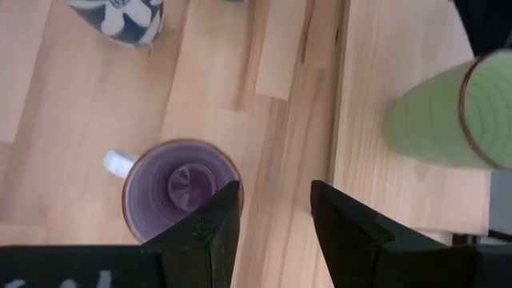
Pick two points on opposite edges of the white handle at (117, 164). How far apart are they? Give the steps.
True size ≈ 1.9 cm
Opposite edges: (113, 174), (124, 151)
Apparent size = √((124 − 113)² + (174 − 151)²) = 25 px
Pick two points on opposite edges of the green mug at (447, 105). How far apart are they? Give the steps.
True size ≈ 8.0 cm
Opposite edges: (447, 70), (447, 166)
Apparent size = 166 − 70 = 96 px
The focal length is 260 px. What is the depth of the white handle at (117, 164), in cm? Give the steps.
Distance = focal length × true size ÷ apparent size = 260 × 1.9 ÷ 25 = 19.8 cm
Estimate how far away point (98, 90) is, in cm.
27.6
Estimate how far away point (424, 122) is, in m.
0.214
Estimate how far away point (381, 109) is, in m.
0.282
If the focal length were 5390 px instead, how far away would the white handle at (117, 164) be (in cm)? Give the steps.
Distance = focal length × true size ÷ apparent size = 5390 × 1.9 ÷ 25 = 409.6 cm
